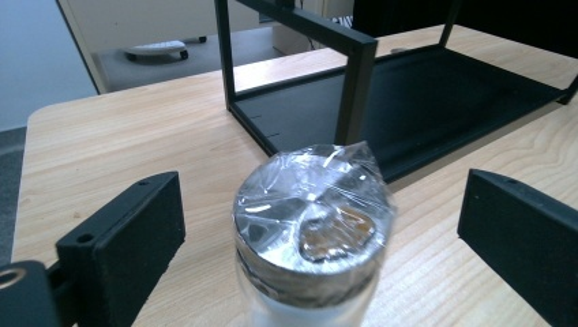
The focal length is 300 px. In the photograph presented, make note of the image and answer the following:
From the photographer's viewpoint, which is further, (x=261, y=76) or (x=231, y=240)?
(x=261, y=76)

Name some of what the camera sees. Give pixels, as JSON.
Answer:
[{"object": "shaker", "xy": [310, 232]}]

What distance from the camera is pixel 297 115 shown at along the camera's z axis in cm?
37.4

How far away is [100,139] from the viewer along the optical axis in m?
0.347

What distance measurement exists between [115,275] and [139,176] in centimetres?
26.6

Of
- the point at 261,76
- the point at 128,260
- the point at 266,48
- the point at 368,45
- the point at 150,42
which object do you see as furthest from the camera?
the point at 266,48

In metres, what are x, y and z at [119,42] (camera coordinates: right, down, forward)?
(-0.798, -0.570, 1.381)

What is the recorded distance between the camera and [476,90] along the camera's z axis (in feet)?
1.410

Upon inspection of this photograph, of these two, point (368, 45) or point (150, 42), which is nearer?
point (368, 45)

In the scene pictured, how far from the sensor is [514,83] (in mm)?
454

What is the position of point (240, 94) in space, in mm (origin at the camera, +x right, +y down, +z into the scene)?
(-65, -93, 396)

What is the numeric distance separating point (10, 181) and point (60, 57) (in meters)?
0.562

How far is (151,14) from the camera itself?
1.377m

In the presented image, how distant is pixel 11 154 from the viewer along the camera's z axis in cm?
128.7

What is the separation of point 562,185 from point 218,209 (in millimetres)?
344

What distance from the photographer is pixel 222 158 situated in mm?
326

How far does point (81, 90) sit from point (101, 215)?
1.678 metres

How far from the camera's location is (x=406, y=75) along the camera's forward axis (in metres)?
0.467
